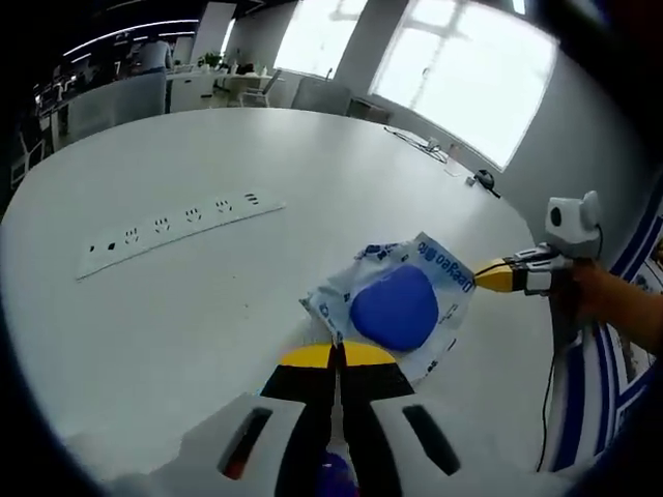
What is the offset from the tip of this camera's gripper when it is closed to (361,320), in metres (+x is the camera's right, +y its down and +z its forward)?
(0.019, 0.003, 0.026)

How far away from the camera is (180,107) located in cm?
166.2

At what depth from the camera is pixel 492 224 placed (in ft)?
1.991

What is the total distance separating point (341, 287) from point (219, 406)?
13.0cm

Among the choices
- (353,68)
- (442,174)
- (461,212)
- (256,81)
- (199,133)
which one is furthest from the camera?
(256,81)

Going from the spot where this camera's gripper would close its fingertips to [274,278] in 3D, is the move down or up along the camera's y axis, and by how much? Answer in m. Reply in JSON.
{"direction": "up", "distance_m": 0.020}

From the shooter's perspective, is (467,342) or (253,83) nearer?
(467,342)

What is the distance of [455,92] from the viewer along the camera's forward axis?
1538 mm

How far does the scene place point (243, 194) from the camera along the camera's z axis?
0.906 feet

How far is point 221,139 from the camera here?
384 millimetres

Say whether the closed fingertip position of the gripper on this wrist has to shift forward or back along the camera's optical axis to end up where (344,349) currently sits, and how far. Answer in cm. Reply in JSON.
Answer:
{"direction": "back", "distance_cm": 2.3}

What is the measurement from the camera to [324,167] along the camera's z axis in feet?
1.377

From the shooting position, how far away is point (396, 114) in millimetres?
2026

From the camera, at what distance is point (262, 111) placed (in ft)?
2.102

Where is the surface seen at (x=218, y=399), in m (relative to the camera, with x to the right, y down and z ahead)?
(-0.084, 0.107, 0.109)

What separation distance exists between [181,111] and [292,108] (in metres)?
1.547

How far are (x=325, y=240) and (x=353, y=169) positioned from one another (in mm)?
264

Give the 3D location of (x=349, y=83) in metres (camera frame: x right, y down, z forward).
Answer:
(0.155, -2.081, 2.214)

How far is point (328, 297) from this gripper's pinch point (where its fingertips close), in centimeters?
2.8

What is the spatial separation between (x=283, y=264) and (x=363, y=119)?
2027mm

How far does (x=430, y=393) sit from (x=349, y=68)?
3121 millimetres

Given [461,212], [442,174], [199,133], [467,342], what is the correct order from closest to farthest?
[467,342] < [199,133] < [461,212] < [442,174]

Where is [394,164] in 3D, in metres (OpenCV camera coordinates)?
(0.171, -0.249, 0.610)

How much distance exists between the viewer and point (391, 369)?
0.083 meters

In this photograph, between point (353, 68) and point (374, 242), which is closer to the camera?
point (374, 242)

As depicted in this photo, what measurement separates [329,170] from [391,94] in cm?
233.4

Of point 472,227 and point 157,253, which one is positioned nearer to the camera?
point 157,253
